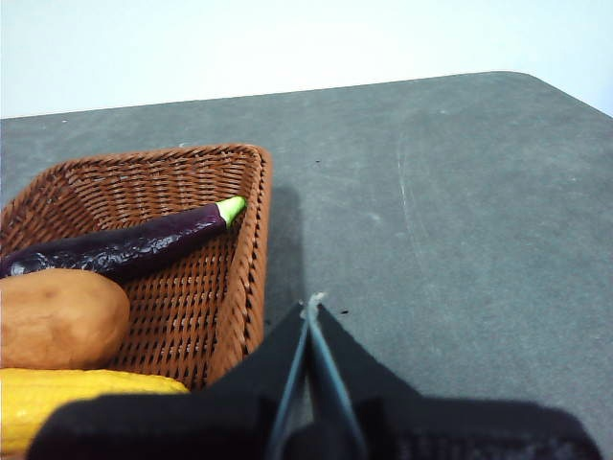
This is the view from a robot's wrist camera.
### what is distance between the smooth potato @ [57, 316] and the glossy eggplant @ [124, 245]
3.4 in

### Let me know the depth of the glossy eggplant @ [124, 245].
11.7 in

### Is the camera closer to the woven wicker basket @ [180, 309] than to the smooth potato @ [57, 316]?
no

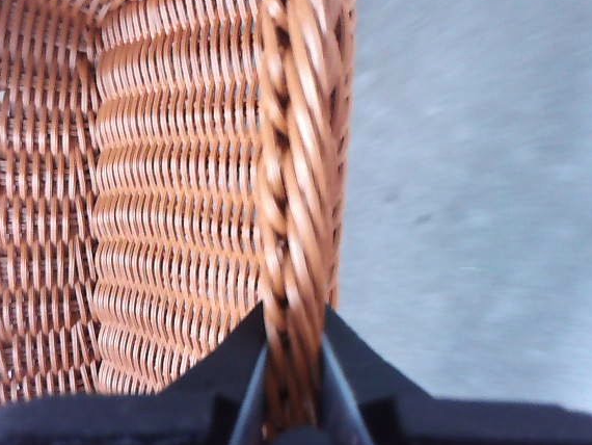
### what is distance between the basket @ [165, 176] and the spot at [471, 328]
8.0 in

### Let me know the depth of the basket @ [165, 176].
7.2 in

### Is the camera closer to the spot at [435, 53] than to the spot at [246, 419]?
no

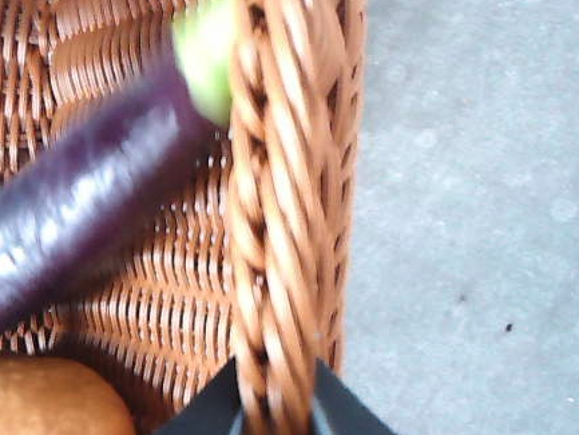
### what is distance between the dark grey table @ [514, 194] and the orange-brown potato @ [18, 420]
9.1 in

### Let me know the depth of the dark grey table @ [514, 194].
11.4 in

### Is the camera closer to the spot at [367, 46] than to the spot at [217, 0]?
no

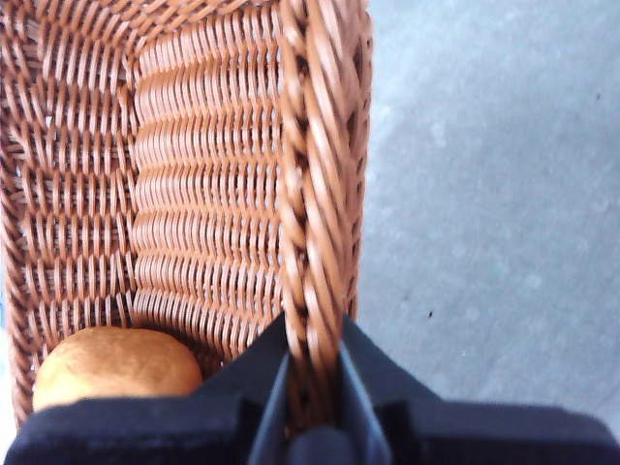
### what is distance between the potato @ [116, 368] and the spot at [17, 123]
4.4 in

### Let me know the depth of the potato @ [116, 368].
6.0 in

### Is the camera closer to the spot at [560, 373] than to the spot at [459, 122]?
yes

